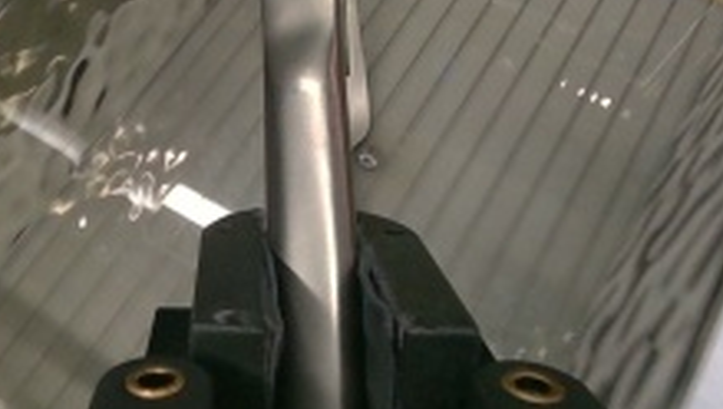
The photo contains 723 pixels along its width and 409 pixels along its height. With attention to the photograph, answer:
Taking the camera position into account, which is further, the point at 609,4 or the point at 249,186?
the point at 609,4

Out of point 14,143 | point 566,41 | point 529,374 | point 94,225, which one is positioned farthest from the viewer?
point 566,41

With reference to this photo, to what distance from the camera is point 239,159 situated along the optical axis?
8.58 inches

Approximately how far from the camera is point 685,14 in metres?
0.26

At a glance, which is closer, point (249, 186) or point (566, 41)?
point (249, 186)

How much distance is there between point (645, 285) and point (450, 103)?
84mm

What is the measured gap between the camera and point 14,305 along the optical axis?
193 mm

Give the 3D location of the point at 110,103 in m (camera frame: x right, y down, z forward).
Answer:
(-0.076, -0.031, 0.210)

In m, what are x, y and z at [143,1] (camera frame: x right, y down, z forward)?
(-0.064, -0.060, 0.204)

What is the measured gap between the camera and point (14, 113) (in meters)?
0.17

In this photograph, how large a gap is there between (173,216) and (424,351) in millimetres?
145

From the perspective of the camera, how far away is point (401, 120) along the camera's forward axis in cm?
23.0

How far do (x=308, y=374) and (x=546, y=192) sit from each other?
0.15m

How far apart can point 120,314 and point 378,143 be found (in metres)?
0.09

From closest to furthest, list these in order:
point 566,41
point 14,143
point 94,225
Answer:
point 14,143 → point 94,225 → point 566,41

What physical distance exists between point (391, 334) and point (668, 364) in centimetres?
7.9

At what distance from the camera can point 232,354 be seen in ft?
0.25

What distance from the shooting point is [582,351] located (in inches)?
7.98

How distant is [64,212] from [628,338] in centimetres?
15.3

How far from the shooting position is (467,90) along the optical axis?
0.24 meters

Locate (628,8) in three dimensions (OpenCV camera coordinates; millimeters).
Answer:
(87, -65, 259)

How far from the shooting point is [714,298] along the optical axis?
0.14 metres

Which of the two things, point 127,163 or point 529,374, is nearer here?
point 529,374
